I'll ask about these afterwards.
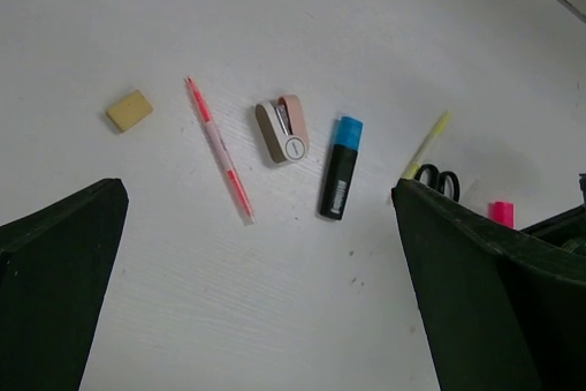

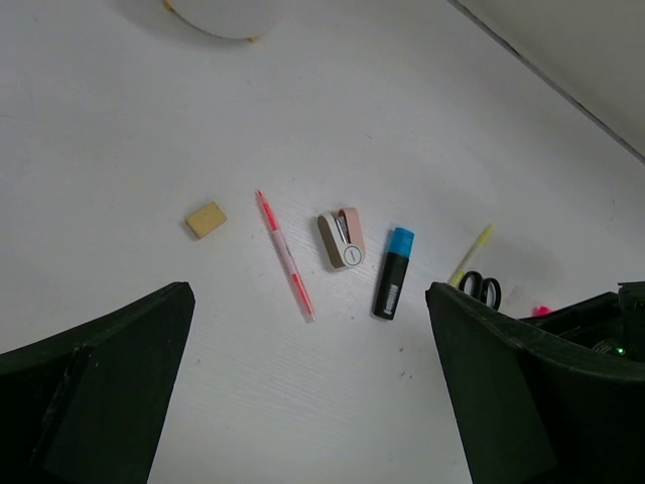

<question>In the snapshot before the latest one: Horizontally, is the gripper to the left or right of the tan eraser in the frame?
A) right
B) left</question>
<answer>A) right</answer>
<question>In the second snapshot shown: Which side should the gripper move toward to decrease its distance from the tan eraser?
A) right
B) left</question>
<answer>B) left</answer>
